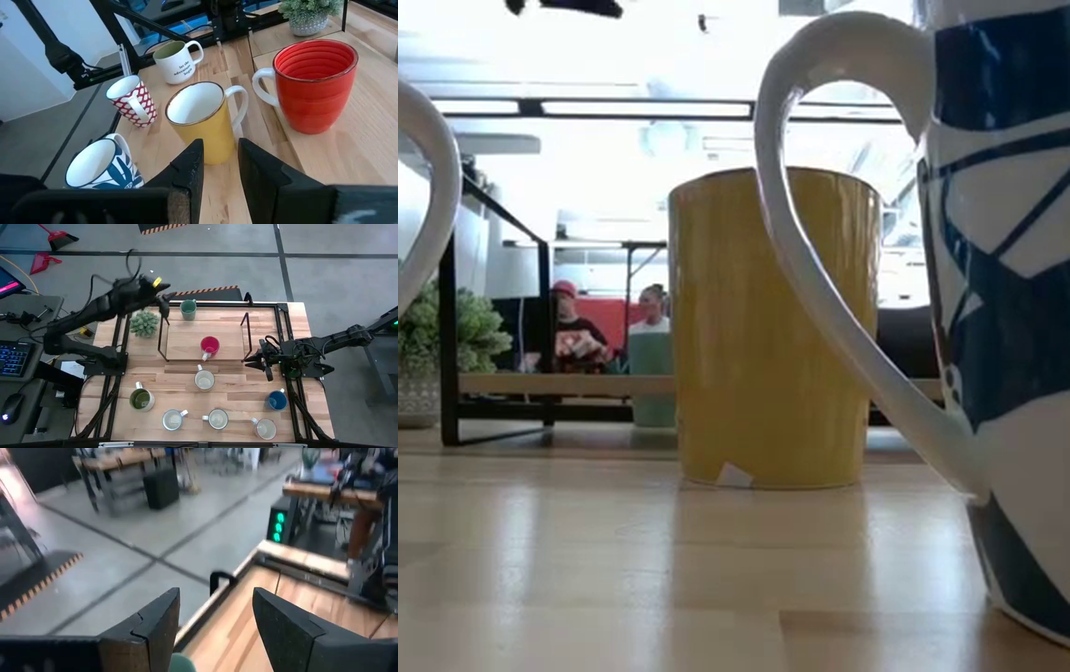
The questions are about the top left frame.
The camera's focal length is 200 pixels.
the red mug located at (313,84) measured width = 82 mm
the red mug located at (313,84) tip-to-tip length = 123 mm
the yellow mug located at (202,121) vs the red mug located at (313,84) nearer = the red mug
